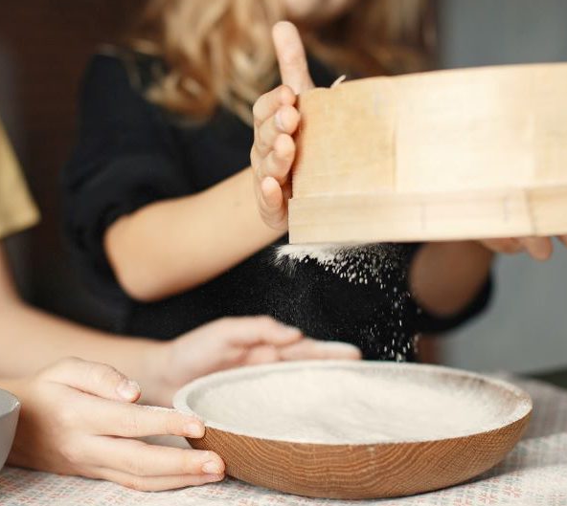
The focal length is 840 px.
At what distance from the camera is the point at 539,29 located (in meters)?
2.23

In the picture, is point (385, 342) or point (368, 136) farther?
point (385, 342)

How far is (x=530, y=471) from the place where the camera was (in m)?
0.60

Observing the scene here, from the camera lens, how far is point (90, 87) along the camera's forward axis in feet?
3.35

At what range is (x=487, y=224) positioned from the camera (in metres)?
0.48

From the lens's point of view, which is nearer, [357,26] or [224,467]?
[224,467]

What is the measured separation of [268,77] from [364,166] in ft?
1.15

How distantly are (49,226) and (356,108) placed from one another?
2.69 meters

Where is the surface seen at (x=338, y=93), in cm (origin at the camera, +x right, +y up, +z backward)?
(3, 10, -52)

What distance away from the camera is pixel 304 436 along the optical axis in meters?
0.53

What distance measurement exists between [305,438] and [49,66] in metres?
2.79

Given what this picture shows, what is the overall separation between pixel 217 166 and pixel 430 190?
13.2 inches

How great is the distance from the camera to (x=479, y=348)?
238 cm

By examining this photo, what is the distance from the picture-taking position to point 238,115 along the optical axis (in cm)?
79

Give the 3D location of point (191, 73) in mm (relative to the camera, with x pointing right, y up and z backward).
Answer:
(-100, 195, -913)

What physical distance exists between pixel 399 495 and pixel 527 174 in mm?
223

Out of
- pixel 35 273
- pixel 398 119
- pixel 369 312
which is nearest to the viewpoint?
pixel 398 119

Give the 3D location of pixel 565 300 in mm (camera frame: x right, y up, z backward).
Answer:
(774, -131, -2293)

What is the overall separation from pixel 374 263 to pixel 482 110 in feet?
0.67

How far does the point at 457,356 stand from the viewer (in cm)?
239

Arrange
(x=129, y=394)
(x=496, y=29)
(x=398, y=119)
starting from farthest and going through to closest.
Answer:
1. (x=496, y=29)
2. (x=129, y=394)
3. (x=398, y=119)

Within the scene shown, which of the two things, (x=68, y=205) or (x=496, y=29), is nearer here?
(x=68, y=205)

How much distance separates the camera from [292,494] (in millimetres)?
562
